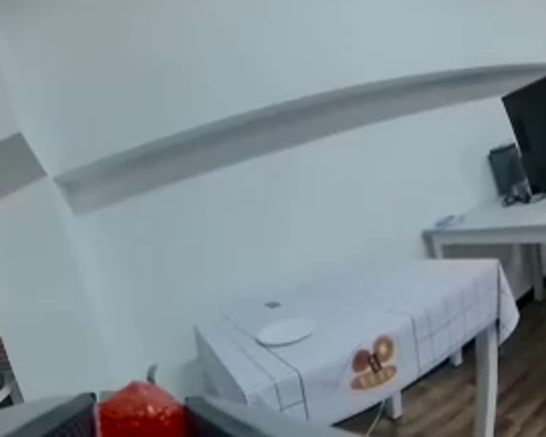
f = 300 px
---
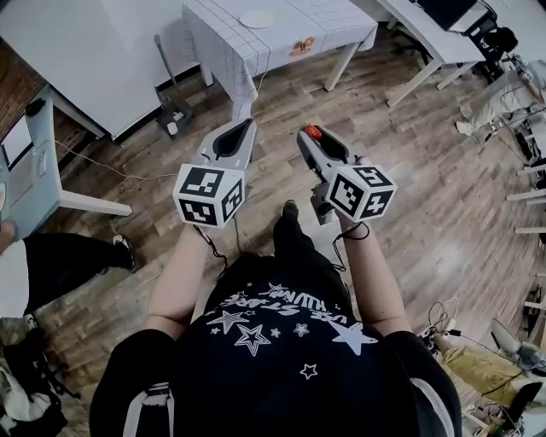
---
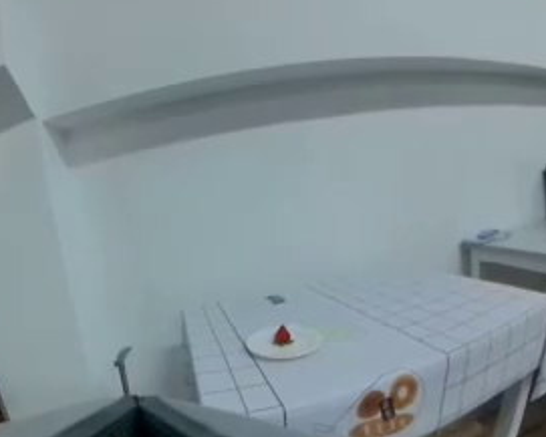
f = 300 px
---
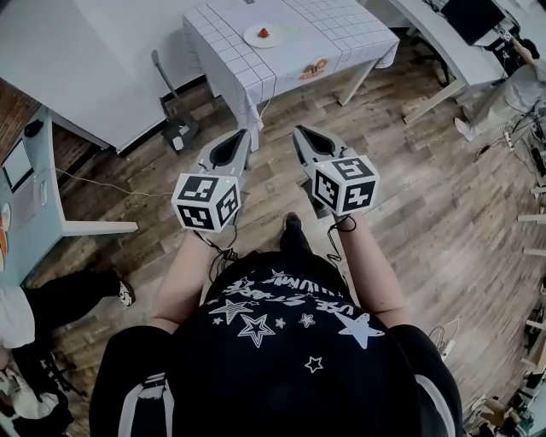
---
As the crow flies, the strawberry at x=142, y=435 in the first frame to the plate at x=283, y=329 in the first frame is 76 centimetres.
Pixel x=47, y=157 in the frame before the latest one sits 75 centimetres from the camera.
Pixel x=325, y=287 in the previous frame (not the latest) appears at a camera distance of 103 centimetres.
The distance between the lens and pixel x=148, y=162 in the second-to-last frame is 98 centimetres.
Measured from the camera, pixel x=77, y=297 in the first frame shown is 87 centimetres away.
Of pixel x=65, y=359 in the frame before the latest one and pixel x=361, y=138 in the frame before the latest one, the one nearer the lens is pixel x=65, y=359 in the frame before the latest one.
